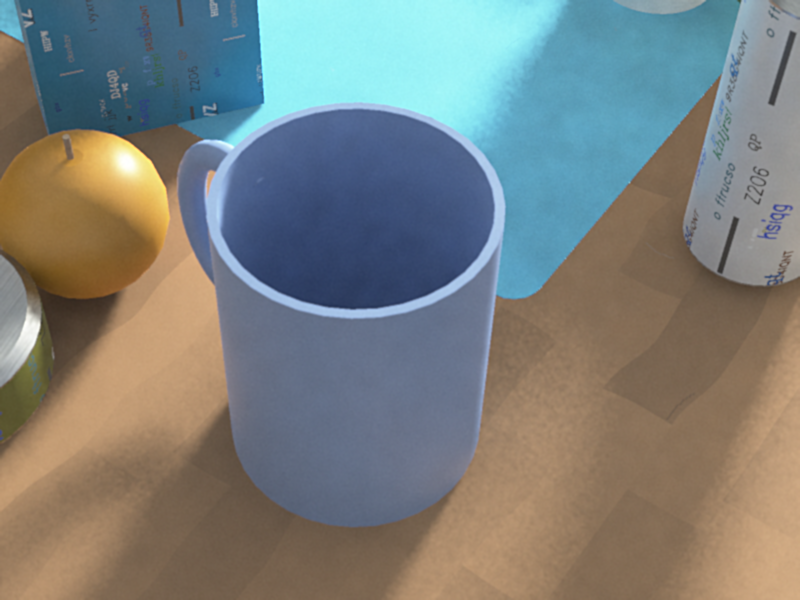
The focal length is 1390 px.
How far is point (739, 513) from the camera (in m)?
0.47
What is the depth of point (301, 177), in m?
0.45
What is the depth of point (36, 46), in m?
0.54
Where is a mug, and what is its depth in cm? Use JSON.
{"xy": [350, 243], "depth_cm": 48.5}
